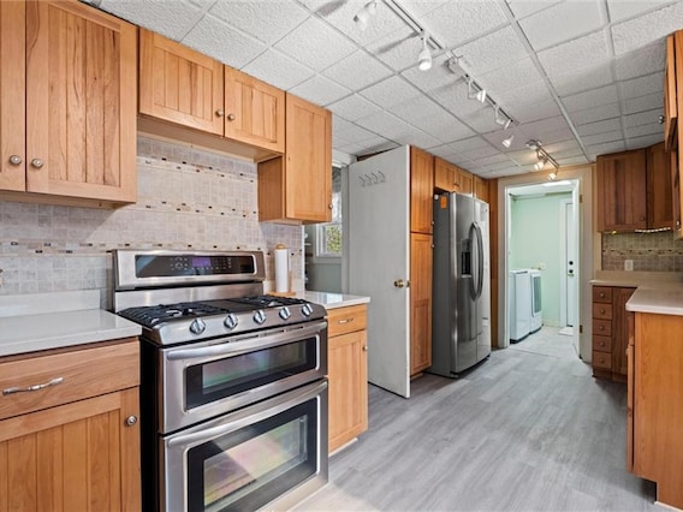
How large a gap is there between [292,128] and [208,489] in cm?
200

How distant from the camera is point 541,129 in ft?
9.64

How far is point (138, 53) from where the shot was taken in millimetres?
1710

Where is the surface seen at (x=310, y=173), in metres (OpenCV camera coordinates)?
(-0.20, -0.56, 2.44)

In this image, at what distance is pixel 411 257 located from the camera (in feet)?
10.9

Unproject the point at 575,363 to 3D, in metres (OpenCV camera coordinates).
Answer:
(2.66, 1.22, 3.94)

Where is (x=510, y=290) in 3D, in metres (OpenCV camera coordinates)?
(2.27, 0.46, 4.70)

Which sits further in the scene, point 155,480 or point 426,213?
point 426,213

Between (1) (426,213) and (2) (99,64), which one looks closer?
(2) (99,64)

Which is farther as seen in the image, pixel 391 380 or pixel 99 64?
pixel 391 380

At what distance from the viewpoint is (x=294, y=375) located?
1.81 m

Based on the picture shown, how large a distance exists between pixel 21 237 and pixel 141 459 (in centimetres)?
111

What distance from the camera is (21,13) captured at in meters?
1.40

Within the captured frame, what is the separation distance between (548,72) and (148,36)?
84.5 inches

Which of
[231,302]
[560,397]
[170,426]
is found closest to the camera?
[170,426]

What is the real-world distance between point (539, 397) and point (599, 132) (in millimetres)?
2358

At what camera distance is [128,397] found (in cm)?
133

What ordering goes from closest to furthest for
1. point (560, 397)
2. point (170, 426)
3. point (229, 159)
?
point (170, 426) → point (229, 159) → point (560, 397)

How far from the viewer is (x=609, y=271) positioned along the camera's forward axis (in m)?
3.86

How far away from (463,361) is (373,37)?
9.90 feet

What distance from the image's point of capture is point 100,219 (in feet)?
6.09

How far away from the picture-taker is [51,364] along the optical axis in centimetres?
117

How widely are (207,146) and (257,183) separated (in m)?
0.42
